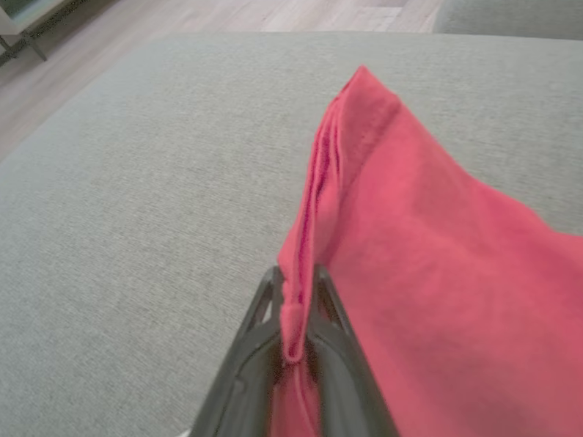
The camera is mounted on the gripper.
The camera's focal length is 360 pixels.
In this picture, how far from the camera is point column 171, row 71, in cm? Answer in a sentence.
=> Measured from the camera, point column 171, row 71 is 39.9 centimetres away.
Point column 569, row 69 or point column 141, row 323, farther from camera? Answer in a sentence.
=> In terms of distance to the camera, between point column 569, row 69 and point column 141, row 323 the larger belongs to point column 569, row 69.
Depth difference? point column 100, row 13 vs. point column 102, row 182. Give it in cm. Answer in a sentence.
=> With point column 102, row 182 set to zero depth, point column 100, row 13 sits at 153.7 centimetres.
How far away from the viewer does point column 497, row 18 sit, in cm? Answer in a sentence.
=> Looking through the camera, point column 497, row 18 is about 42.6 centimetres away.
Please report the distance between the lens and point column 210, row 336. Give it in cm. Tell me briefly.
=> The scene depth at point column 210, row 336 is 18.6 centimetres.
